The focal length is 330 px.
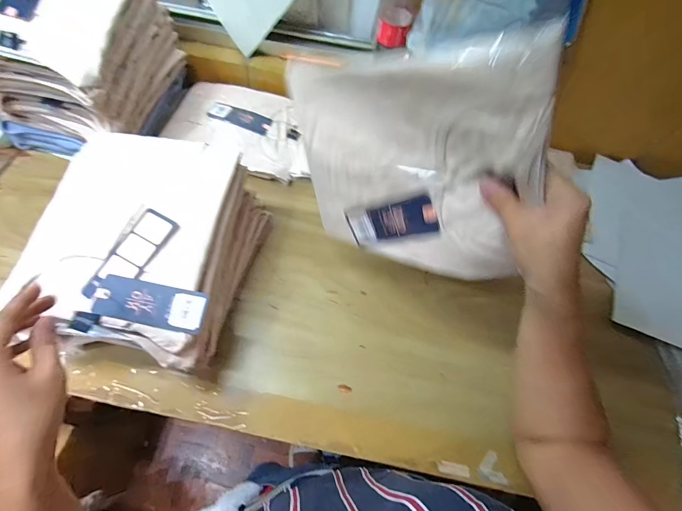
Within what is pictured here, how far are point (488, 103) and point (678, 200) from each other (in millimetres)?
651

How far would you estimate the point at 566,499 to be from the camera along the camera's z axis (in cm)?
26.8

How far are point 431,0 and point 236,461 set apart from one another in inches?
51.91

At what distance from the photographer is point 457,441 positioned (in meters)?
0.43

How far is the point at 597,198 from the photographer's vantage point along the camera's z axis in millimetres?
634

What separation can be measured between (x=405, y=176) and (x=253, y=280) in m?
0.29

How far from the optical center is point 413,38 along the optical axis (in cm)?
51.3

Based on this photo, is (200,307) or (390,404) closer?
(200,307)

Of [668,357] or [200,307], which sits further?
[668,357]

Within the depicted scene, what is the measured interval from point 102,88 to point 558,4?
59.7 centimetres

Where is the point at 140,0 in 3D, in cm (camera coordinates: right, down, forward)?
(-32.1, -40.7, 50.8)

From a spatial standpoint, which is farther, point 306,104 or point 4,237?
point 4,237

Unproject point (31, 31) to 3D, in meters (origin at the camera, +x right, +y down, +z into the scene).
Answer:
(-0.413, -0.299, 0.417)

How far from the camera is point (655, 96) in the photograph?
80.5cm

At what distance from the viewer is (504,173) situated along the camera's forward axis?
0.26m

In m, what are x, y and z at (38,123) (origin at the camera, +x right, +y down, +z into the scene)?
(-0.507, -0.221, 0.524)

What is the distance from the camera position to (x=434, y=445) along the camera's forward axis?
430 millimetres

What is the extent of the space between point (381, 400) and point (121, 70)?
2.054 ft

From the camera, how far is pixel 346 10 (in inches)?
24.36

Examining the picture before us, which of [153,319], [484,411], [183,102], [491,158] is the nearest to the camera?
[491,158]

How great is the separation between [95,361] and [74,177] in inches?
9.48

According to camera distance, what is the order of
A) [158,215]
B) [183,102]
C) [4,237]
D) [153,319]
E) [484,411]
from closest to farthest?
[153,319]
[158,215]
[484,411]
[4,237]
[183,102]

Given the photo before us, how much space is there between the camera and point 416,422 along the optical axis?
44.2 centimetres
